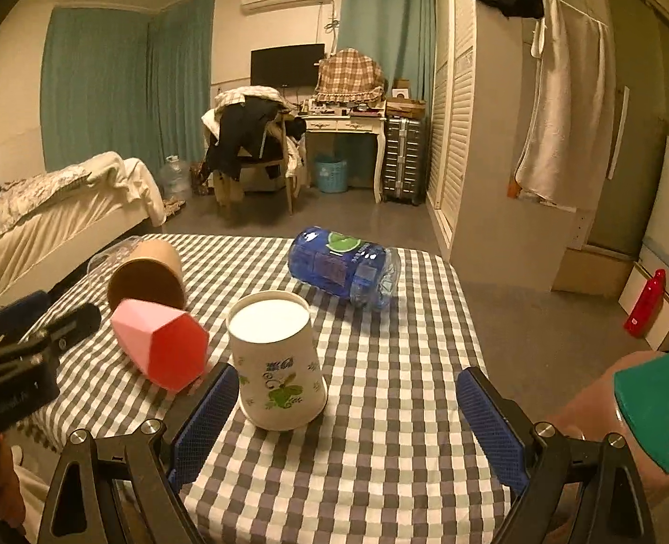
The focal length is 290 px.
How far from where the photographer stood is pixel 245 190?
2.50 metres

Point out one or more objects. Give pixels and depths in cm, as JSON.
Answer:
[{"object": "checked table", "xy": [373, 441], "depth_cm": 17.8}, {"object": "white paper cup", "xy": [277, 371], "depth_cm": 16.4}, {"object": "blue plastic bottle pack", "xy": [343, 267], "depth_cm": 28.1}]

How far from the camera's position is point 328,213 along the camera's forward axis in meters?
2.10

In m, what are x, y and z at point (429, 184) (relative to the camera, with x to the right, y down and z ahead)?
(0.781, -0.735, 2.263)

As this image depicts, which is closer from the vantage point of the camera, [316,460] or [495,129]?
[316,460]

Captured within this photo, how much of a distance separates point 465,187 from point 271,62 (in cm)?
232.9

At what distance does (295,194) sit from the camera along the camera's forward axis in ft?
7.51

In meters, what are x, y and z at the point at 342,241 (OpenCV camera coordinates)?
(0.008, -0.032, 0.303)

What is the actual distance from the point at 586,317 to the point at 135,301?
1671 millimetres

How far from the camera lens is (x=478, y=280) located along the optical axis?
4.267 ft

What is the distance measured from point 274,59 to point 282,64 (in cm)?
11.1

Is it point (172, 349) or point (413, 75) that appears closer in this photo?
point (172, 349)

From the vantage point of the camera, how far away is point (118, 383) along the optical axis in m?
0.20

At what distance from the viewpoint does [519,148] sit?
95.3cm

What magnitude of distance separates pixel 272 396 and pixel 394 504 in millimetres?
106

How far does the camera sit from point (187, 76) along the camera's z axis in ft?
8.20

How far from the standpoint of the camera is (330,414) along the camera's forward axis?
199 millimetres

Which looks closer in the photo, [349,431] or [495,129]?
[349,431]
